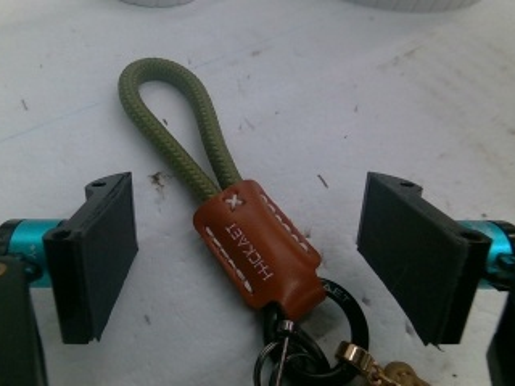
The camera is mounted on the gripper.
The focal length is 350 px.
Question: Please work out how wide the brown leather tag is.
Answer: 2.3 cm.

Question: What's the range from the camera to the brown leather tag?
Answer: 9.4 cm.

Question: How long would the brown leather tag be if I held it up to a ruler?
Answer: 4.0 cm.

